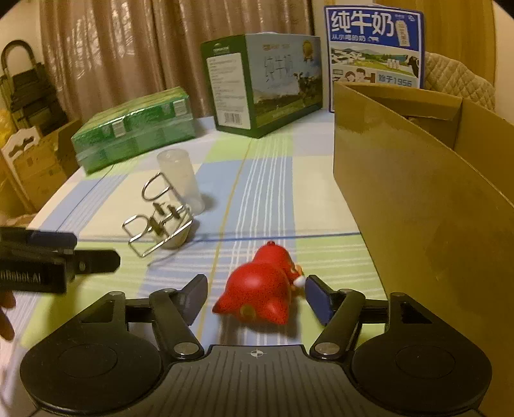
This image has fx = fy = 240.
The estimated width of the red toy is 3.5 cm.
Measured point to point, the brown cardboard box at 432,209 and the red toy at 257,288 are 10.0 cm apart.
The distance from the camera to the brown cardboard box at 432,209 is 9.9 cm.
